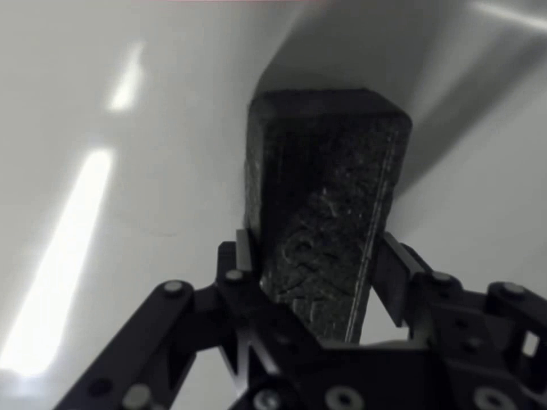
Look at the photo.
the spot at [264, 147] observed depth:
5 inches
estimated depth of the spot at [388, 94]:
6 inches
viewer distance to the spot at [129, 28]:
5 inches
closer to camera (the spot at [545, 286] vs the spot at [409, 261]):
The spot at [409, 261]
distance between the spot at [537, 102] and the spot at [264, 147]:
5 inches
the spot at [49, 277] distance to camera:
7 inches
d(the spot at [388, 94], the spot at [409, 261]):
3 inches
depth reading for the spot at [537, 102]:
7 inches
